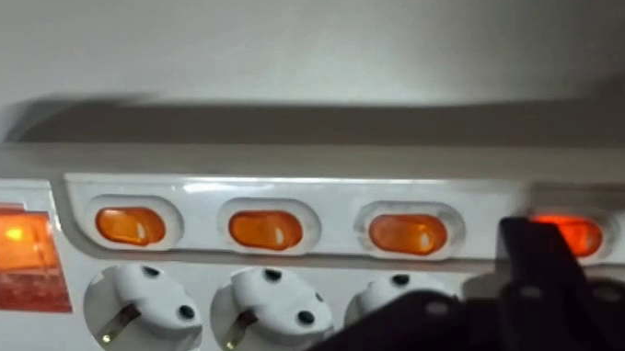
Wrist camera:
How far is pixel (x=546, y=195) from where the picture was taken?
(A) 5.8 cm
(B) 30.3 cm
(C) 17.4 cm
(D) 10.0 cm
C
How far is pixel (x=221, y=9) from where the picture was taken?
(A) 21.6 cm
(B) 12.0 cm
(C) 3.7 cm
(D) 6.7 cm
A
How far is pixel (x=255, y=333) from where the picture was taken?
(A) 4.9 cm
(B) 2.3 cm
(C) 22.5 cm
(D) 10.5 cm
C
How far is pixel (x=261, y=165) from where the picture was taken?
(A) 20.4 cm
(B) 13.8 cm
A
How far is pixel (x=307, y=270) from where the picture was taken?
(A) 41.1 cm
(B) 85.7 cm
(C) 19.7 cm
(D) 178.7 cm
C
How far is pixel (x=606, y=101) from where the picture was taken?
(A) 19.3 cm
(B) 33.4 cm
A
